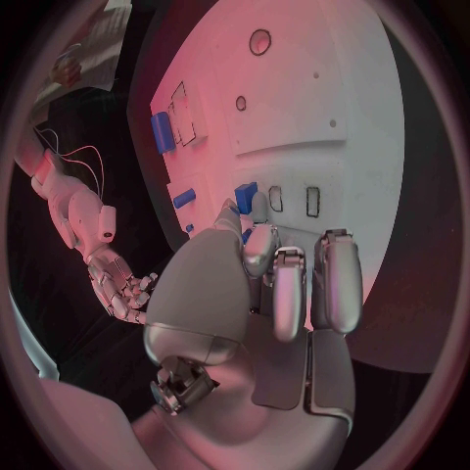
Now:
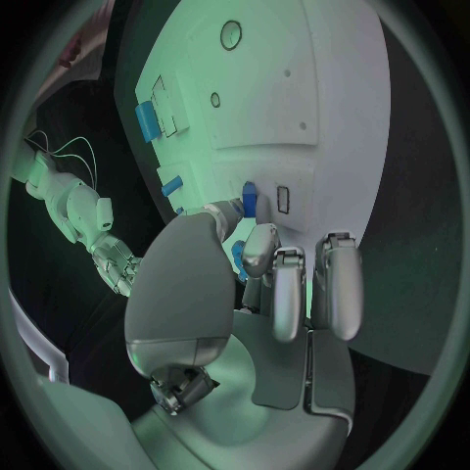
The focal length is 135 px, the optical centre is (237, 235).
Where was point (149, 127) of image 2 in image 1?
[164, 137]
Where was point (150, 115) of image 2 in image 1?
[165, 125]
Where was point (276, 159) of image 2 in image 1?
[305, 160]
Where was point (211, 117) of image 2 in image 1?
[236, 121]
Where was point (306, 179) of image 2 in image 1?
[337, 177]
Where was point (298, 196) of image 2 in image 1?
[328, 196]
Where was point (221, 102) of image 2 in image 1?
[247, 105]
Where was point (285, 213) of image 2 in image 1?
[314, 217]
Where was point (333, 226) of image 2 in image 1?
[363, 225]
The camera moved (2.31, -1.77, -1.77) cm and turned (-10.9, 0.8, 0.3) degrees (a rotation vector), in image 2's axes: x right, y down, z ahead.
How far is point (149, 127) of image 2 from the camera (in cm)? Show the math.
Match in image 1: (164, 137)
Lens distortion: too large to triangulate
Estimated depth ≈ 17.4 cm
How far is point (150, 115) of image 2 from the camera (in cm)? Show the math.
Match in image 1: (165, 125)
Lens distortion: too large to triangulate
Estimated depth ≈ 16.7 cm
